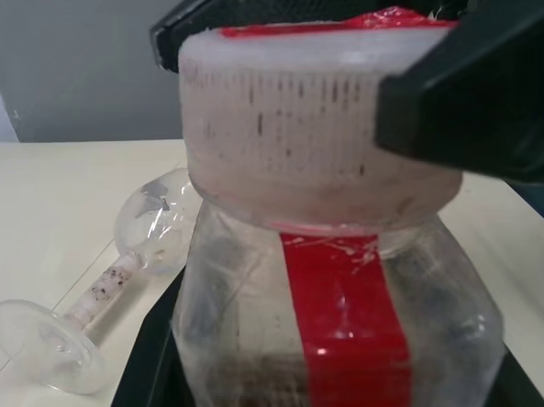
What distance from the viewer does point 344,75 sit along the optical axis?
0.150 feet

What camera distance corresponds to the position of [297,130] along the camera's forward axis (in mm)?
53

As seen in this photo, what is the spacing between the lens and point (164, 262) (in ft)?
0.996

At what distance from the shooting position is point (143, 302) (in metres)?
0.269

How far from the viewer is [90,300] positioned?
250mm

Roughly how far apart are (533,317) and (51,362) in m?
0.319

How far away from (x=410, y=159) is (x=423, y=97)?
12 mm

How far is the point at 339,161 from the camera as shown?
56 millimetres

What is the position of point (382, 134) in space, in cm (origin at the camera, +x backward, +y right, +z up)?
(-4.5, 1.4, 0.9)

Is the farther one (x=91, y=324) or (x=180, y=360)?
(x=91, y=324)

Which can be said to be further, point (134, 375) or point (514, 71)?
point (134, 375)

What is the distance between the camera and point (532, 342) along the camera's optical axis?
23.0cm

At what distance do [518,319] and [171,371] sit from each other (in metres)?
0.271

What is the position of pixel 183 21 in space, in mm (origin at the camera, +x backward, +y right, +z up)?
(-70, -17, 35)

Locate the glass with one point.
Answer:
(116, 278)

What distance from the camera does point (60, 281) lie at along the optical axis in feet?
0.977
